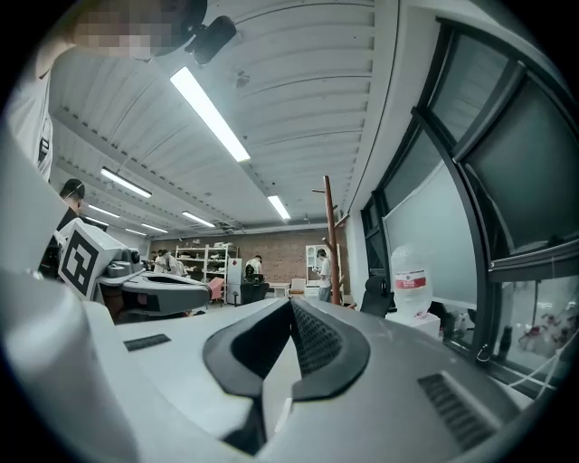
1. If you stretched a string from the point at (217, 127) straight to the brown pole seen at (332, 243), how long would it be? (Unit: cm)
152.4 centimeters
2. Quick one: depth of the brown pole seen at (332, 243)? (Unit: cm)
61.7 centimeters
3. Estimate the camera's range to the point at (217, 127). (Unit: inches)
43.1 inches
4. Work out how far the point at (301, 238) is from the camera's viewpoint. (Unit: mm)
4606 millimeters
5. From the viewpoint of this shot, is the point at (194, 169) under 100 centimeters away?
no
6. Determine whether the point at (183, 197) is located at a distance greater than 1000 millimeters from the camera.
yes
